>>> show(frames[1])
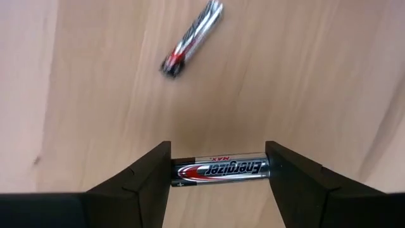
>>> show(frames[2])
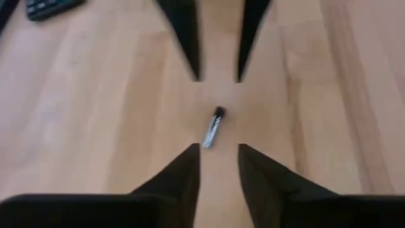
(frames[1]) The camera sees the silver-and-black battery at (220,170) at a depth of 9 centimeters.
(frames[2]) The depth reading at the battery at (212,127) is 21 centimeters.
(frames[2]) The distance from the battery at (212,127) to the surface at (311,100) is 10 centimeters.
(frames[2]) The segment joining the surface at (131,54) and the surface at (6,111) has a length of 21 centimeters.
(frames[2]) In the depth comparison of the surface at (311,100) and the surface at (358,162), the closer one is the surface at (358,162).
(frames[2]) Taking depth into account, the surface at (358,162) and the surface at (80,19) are 44 centimeters apart.
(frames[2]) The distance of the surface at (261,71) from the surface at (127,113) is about 16 centimeters.
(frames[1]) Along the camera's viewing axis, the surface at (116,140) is 12 centimeters out.
